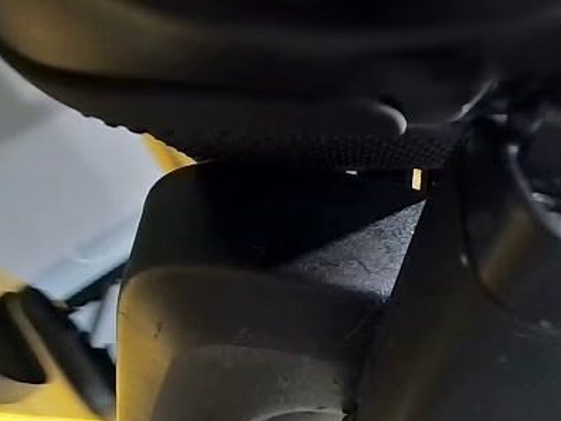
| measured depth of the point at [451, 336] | 63 mm |
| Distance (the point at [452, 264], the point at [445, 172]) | 15 mm |
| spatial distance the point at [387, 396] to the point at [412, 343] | 14 mm |
